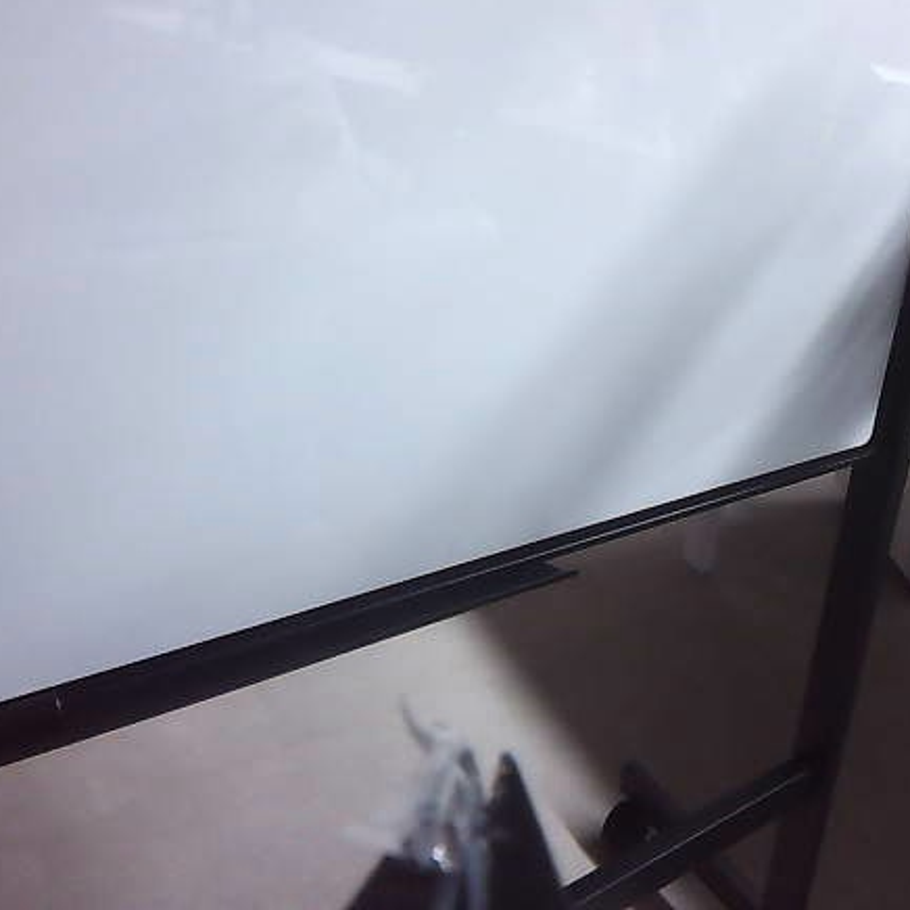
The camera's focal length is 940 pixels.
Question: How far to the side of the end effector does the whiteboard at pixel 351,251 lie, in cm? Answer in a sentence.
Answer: The side-to-side move that centers the gripper on the whiteboard at pixel 351,251 is 9.8 centimetres left.

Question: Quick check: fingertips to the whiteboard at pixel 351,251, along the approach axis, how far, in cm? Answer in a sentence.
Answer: Looking down the gripper's axis, the fingertips are behind the whiteboard at pixel 351,251 by 36.4 centimetres.

